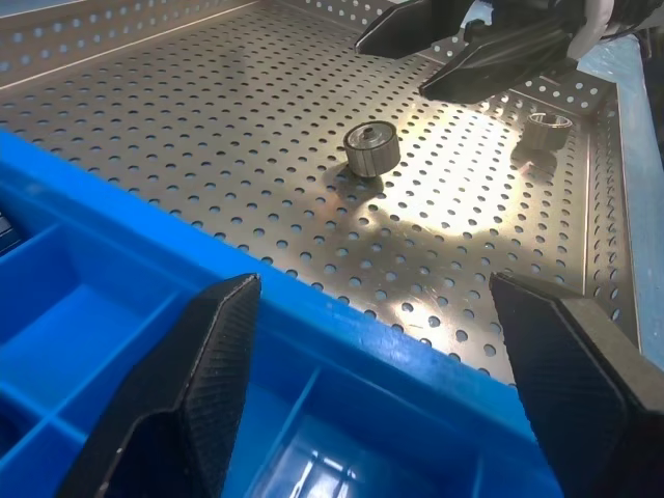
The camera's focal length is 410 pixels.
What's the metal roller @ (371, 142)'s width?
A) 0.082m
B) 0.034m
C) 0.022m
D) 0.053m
B) 0.034m
